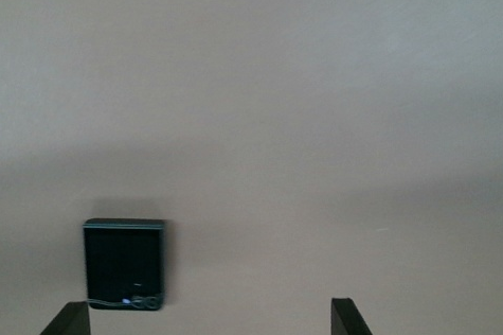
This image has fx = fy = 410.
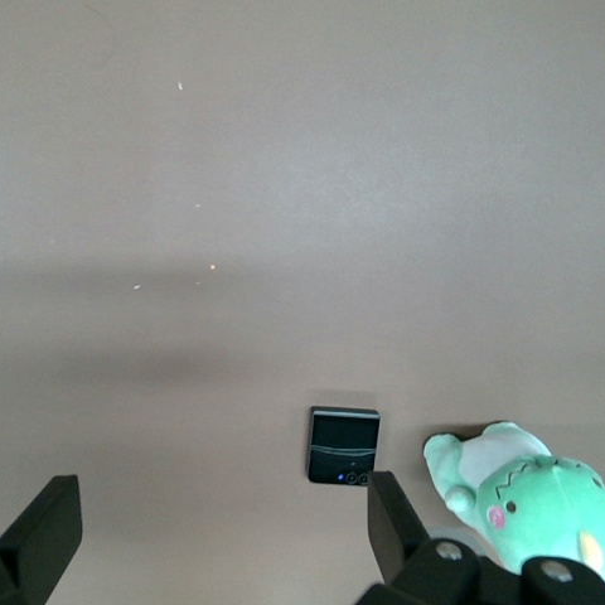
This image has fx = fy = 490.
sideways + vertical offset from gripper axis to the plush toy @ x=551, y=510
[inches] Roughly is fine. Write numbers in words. right: nine inches; down: four inches
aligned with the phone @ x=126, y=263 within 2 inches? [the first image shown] no
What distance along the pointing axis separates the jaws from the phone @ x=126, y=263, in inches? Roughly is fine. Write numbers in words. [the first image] eight inches
